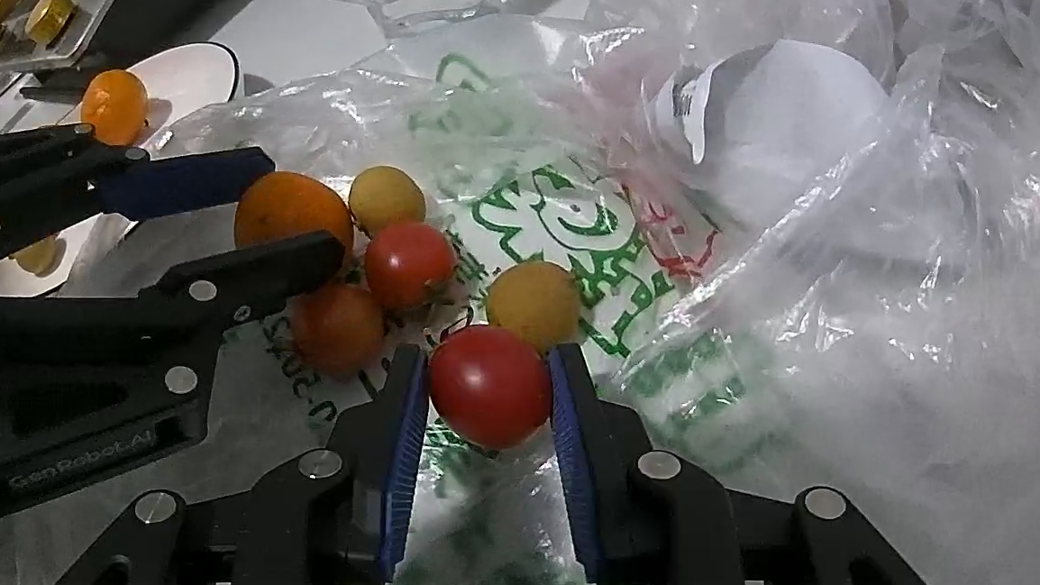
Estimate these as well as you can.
Q: Toward the orange at (286, 204): must the small red tomato at (491, 390) shift left or right in the frame?
A: Left
Q: Would you say the small red tomato at (491, 390) is wider than 60 millimeters? Yes or no?
A: No
Q: Tell me whether the orange at (286, 204) has to head closer to the camera or farther from the camera to reach the small red tomato at (491, 390).
A: Closer
